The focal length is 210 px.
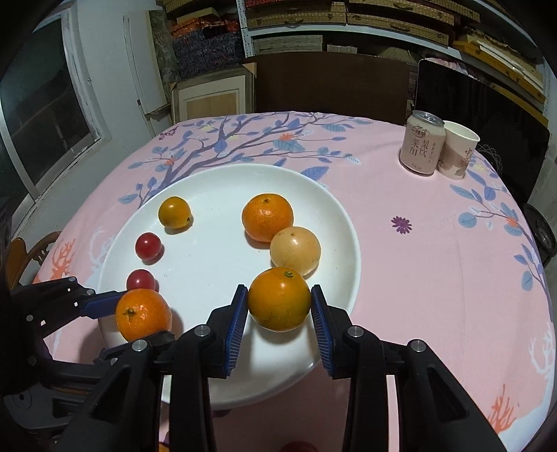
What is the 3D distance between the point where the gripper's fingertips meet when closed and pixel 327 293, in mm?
47

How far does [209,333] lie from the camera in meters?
0.075

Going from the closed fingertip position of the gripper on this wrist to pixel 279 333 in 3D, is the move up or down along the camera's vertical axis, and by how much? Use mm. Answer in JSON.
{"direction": "down", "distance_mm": 36}

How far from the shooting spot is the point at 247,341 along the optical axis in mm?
150

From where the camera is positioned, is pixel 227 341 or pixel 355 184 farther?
pixel 355 184

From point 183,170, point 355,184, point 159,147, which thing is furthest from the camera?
point 159,147

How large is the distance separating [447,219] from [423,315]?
142 mm

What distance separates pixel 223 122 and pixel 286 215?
0.405 meters

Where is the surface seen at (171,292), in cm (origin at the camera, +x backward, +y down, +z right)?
(-18.4, 5.4, -10.5)

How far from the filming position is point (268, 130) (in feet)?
1.292

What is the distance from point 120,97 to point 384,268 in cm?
155.0

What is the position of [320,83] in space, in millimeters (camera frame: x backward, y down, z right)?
(-909, -811, 211)

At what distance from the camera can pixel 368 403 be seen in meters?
0.043

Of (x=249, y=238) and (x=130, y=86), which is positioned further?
(x=130, y=86)

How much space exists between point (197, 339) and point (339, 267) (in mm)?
123

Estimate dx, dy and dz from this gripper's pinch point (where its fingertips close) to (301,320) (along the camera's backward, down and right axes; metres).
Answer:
(0.012, 0.012, 0.011)

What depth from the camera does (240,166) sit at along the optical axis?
0.254m

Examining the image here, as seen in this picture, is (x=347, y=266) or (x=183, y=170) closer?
(x=347, y=266)

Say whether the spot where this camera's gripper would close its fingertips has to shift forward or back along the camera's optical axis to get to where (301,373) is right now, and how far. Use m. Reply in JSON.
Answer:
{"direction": "back", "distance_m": 0.023}

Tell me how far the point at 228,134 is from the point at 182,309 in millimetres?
364

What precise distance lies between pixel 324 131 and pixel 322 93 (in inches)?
32.28

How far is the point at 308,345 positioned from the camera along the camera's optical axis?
5.07 inches

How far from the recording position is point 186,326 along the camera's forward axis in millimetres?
162

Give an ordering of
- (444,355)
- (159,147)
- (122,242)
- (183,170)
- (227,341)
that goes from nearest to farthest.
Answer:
1. (227,341)
2. (444,355)
3. (122,242)
4. (183,170)
5. (159,147)

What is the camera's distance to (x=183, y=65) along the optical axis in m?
1.050

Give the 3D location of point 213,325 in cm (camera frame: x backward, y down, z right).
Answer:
(-8.5, 3.9, -2.9)

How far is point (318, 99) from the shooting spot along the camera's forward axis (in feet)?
3.188
